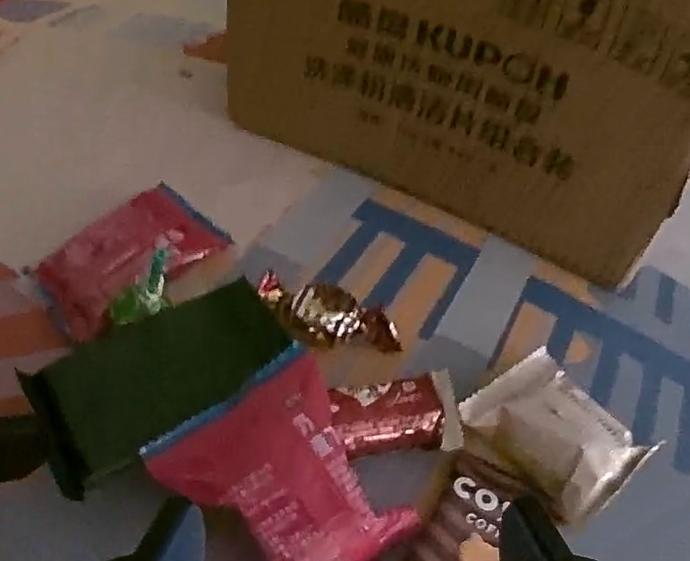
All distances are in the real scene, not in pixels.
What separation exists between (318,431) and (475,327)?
0.105 meters

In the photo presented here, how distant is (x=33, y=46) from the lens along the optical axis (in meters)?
0.407

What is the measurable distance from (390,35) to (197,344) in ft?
0.497

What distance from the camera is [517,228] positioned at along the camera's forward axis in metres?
0.255

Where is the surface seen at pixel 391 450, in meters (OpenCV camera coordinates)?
(0.015, 0.056, 0.175)

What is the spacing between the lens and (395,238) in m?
0.258

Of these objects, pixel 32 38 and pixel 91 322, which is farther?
pixel 32 38

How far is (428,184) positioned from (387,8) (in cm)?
9.0

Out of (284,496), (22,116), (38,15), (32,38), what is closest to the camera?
(284,496)

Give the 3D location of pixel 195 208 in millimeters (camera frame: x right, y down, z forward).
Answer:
(-69, -34, 248)

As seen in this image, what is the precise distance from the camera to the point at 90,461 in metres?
0.143

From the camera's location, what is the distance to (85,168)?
0.280 meters

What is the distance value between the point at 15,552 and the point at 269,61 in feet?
0.804

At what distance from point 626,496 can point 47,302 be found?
24.9 centimetres

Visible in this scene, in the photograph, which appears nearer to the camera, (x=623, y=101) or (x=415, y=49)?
(x=623, y=101)

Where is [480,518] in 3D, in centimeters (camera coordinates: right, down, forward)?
(4.4, 7.5, 16.1)

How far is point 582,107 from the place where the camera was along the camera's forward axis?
198 mm

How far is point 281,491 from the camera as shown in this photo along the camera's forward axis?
0.133m

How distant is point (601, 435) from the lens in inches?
6.37

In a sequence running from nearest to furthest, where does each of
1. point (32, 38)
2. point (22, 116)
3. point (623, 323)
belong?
point (623, 323)
point (22, 116)
point (32, 38)

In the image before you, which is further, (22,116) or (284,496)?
(22,116)

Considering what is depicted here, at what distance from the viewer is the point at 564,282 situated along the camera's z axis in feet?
0.822

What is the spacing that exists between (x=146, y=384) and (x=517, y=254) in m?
0.180
